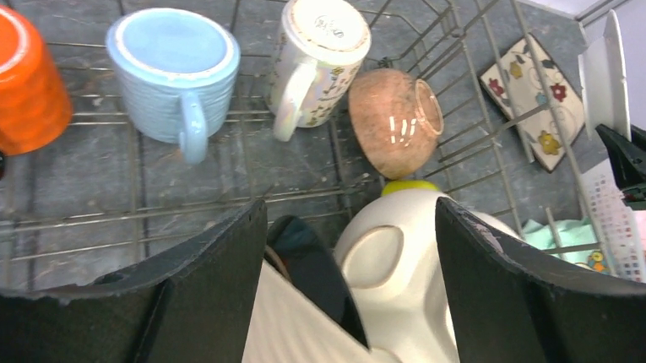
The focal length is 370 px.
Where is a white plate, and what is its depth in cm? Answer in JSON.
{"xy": [600, 61], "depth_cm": 42.3}
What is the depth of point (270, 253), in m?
0.241
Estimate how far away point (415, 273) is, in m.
0.303
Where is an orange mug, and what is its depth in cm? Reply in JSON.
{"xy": [31, 107], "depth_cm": 26.8}
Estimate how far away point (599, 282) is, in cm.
6.6
